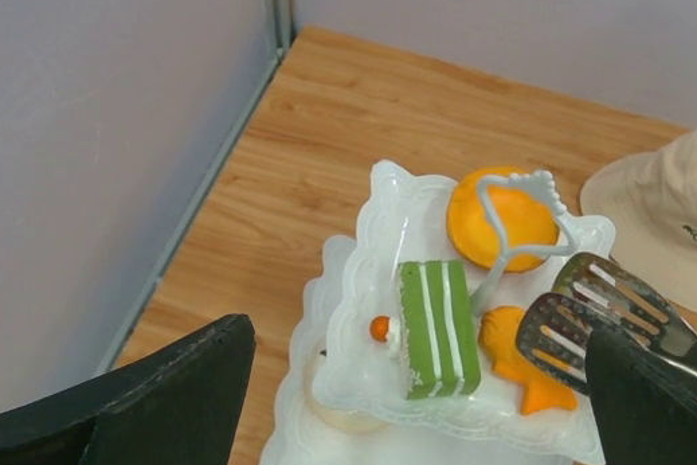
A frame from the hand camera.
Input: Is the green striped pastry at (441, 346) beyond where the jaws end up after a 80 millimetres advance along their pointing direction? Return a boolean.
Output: False
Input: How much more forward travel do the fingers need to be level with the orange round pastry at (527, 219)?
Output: About 136 millimetres, forward only.
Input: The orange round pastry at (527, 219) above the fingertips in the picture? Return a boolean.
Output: True.
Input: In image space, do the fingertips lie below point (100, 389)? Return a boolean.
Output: False.
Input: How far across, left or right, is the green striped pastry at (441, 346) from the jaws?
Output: Should be 9 millimetres right.
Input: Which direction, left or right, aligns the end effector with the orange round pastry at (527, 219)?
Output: Right for the orange round pastry at (527, 219).
